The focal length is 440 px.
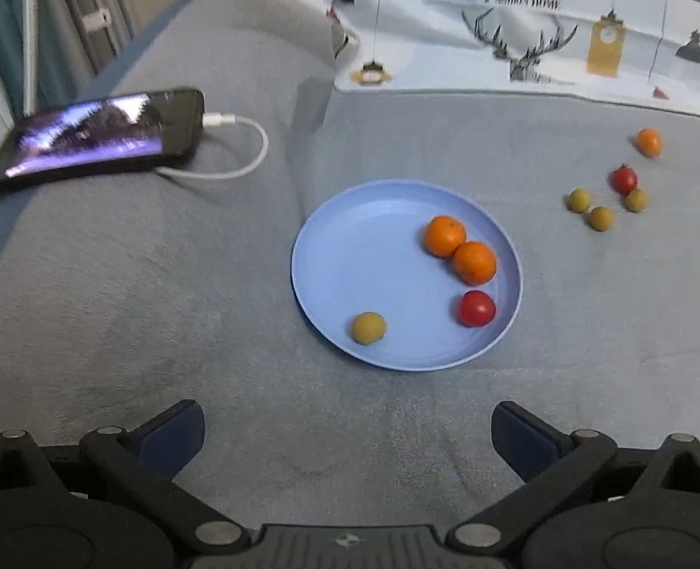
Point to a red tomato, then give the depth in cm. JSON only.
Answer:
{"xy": [477, 308], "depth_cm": 34.4}

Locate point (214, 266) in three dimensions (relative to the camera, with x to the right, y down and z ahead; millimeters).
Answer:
(-88, -12, 277)

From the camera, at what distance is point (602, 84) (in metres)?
0.564

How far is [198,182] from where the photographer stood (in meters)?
0.277

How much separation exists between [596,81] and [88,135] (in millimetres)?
687

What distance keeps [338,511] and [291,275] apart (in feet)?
0.607

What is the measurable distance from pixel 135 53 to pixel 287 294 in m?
0.266

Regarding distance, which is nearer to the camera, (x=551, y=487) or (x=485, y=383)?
(x=551, y=487)

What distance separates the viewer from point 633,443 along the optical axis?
0.295m

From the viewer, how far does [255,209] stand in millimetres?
328

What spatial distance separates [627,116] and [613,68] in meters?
0.130

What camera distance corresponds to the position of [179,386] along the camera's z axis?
0.232 m

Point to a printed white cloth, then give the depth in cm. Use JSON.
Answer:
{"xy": [572, 50], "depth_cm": 57.1}

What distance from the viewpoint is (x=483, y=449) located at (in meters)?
0.303

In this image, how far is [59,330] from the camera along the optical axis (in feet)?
0.639

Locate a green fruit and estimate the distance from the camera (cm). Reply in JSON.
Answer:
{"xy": [368, 328], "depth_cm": 33.7}

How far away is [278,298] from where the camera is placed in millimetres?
333

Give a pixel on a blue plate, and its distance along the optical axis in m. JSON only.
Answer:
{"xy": [352, 234], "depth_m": 0.403}

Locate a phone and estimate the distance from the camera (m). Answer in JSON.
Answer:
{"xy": [103, 136], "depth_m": 0.252}

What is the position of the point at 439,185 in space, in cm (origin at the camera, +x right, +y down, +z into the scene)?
(9.4, -10.5, 45.6)

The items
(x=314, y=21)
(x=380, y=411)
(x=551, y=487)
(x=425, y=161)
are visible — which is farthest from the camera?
(x=425, y=161)

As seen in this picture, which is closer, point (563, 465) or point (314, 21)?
point (563, 465)

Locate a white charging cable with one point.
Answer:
(265,144)
